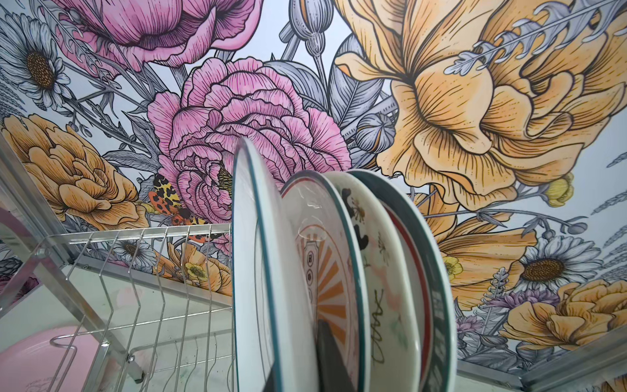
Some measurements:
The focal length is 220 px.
- pixel column 276, row 116 z-depth: 12.0 in
- depth of pixel column 517, row 212: 12.3 in
- pixel column 418, row 182 depth from viewpoint: 12.5 in
- 3D dist pixel column 292, row 320 to pixel column 487, row 181: 13.6 in
- dist pixel column 208, row 164 to pixel column 276, row 116: 5.8 in
- pixel column 332, row 353 depth value: 2.8 in
- pixel column 292, row 320 z distance from camera: 2.8 in
- pixel column 208, row 164 camera distance: 14.5 in
